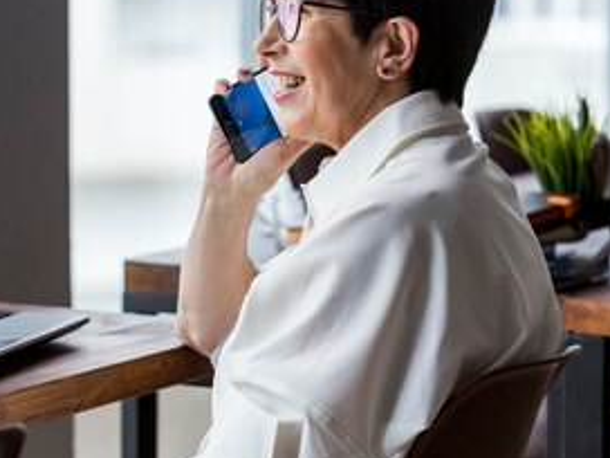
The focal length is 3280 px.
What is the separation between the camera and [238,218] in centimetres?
356

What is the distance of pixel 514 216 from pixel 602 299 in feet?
3.40

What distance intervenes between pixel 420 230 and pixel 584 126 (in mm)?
1661

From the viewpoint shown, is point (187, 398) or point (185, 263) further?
point (187, 398)

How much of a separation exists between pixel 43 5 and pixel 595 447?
1.47 m

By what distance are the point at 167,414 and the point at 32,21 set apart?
4.14ft

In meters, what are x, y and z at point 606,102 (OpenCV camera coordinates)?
(0.96, -0.40, 10.49)

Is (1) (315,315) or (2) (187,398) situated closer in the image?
(1) (315,315)

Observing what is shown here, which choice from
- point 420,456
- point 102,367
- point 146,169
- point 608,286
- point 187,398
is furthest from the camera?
point 146,169

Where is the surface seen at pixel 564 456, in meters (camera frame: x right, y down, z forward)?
(0.32, 0.28, 4.07)

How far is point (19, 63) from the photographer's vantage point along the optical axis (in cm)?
504

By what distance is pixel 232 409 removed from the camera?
2901mm

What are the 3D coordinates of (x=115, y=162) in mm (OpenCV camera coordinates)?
(-424, -148, 7337)

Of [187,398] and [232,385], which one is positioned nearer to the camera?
[232,385]

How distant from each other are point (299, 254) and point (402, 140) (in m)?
0.24

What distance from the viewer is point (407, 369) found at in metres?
2.85

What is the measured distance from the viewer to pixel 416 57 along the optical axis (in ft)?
10.2

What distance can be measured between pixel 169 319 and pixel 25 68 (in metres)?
1.37

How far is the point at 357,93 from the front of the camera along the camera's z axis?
10.4 ft

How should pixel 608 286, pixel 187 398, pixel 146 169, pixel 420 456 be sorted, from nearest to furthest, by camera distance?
pixel 420 456 → pixel 608 286 → pixel 187 398 → pixel 146 169

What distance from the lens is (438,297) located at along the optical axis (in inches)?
112

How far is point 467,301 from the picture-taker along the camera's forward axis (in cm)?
287

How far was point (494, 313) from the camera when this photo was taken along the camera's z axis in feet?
9.57
